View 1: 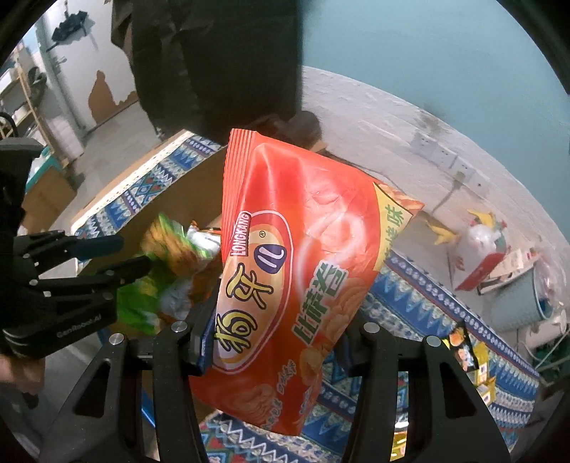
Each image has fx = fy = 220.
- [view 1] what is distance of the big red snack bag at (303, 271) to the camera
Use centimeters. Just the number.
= 7.5
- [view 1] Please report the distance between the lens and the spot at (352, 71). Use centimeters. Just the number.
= 58.6
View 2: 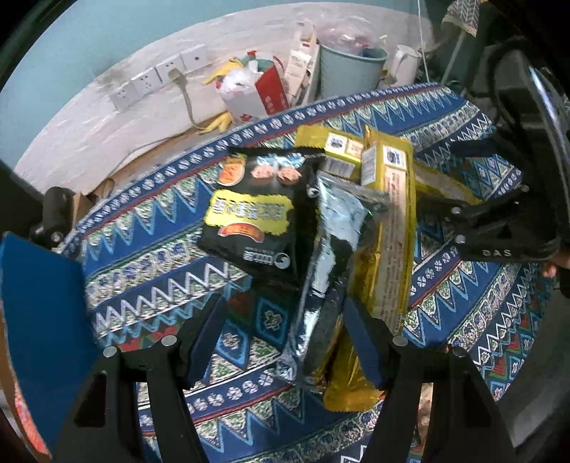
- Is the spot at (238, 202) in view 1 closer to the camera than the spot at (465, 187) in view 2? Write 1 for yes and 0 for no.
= 1
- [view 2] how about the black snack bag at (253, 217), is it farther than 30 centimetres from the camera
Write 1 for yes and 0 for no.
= 0
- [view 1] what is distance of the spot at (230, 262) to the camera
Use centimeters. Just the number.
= 7.9
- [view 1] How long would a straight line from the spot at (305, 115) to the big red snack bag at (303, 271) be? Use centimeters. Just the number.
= 89.9
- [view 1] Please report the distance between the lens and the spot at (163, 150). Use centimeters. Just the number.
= 47.1
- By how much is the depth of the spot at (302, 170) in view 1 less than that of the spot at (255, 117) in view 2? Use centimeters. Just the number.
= 47.4
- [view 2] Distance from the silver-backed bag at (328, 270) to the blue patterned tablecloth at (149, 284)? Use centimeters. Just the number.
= 14.7
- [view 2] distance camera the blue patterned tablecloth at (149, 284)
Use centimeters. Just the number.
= 15.9
